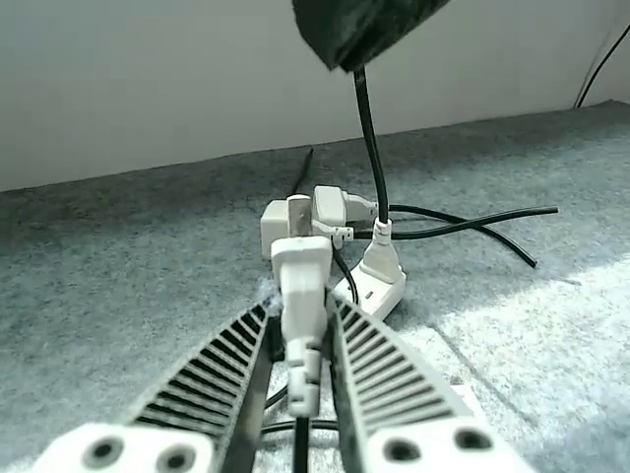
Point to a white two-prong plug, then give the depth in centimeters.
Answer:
(302,281), 12.1 centimeters

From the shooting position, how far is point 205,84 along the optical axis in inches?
15.60

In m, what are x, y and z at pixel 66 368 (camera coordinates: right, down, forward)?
(-0.127, 0.067, 0.228)

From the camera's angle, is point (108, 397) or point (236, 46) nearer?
point (108, 397)

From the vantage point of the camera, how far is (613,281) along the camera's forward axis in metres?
0.300

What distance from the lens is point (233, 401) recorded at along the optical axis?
8.9 cm

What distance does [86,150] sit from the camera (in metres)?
0.382

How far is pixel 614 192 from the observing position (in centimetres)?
40.8

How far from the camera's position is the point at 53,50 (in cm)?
33.6

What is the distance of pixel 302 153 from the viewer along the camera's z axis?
1.486ft

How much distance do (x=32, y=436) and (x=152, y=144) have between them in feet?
0.885

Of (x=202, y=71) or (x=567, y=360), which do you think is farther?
(x=202, y=71)

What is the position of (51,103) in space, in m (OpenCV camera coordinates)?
(-0.209, -0.105, 0.354)

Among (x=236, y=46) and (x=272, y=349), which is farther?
(x=236, y=46)

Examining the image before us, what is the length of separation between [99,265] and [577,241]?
34.4cm

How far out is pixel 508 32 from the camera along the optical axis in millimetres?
507

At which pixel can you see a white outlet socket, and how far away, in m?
(374, 281), 0.261 m

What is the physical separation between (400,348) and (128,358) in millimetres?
181

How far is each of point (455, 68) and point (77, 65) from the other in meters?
0.381
